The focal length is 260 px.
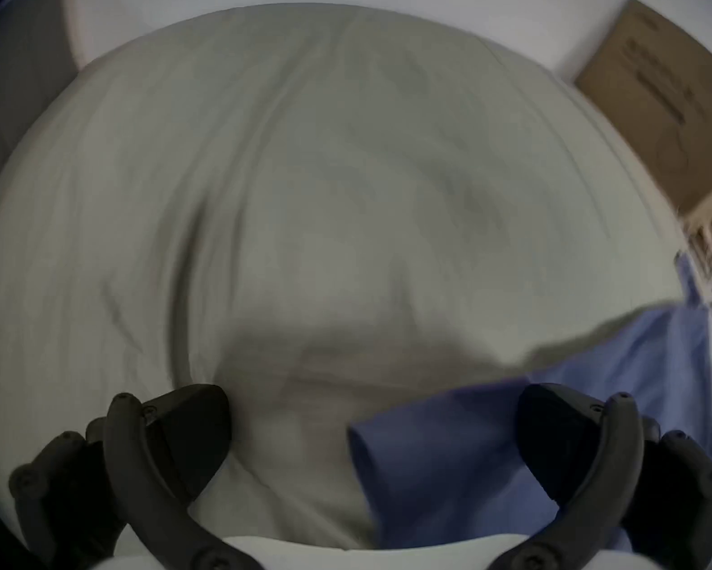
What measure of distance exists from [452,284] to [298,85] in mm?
170

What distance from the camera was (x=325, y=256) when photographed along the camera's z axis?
9.6 cm

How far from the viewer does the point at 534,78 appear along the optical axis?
305mm

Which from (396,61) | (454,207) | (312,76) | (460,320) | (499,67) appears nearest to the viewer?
(460,320)

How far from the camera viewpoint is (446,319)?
0.305ft

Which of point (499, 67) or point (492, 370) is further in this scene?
point (499, 67)

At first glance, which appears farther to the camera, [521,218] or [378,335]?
[521,218]

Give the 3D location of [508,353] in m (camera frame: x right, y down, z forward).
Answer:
(0.062, 0.029, 0.090)

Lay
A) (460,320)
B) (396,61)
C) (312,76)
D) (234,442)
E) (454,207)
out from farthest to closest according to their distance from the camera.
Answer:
(396,61), (312,76), (454,207), (460,320), (234,442)

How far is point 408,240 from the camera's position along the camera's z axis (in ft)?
0.342

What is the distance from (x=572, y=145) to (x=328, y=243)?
31.1 centimetres

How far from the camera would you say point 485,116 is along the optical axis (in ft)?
0.547

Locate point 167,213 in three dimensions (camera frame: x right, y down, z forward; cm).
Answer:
(-8.6, -3.0, 9.3)

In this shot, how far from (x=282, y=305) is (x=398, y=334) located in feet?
0.136

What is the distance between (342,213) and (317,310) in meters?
0.043

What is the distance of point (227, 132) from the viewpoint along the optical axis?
116 mm

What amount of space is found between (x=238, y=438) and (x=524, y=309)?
0.415 feet

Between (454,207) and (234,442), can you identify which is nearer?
(234,442)

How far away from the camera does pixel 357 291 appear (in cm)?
9.2

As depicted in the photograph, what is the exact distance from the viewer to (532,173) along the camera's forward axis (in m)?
0.144

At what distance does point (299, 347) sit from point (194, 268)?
51mm

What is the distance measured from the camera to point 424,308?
0.307 feet

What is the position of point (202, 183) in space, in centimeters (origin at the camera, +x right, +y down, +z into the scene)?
(-7.4, -4.7, 10.2)
